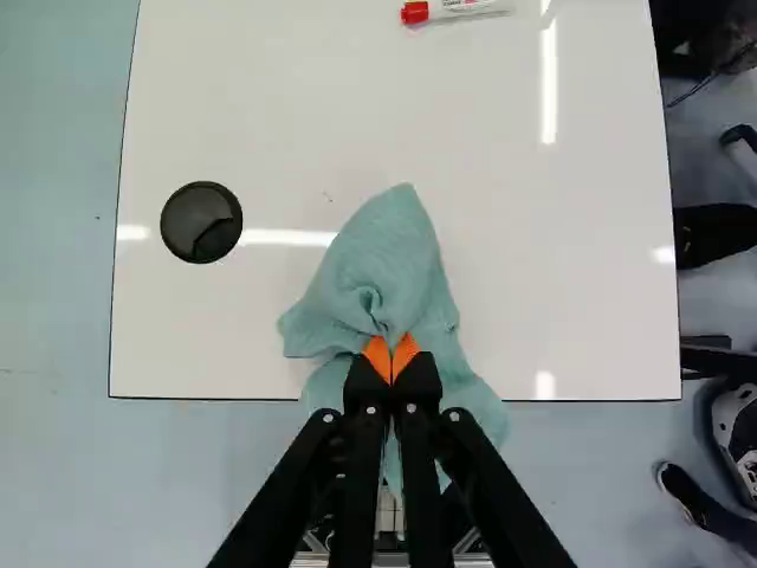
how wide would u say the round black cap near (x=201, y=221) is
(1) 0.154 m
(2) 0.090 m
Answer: 2
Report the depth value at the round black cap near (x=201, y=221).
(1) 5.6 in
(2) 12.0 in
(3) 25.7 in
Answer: 2
